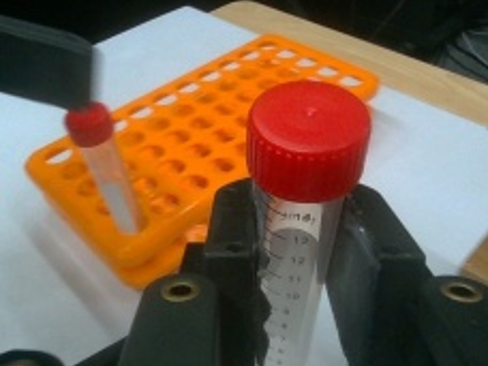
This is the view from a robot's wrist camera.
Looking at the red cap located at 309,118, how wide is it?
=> 0.7 inches
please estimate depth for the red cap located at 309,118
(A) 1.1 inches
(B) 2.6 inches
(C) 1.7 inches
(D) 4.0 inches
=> B
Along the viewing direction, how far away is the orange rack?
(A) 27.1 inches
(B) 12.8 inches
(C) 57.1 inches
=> B
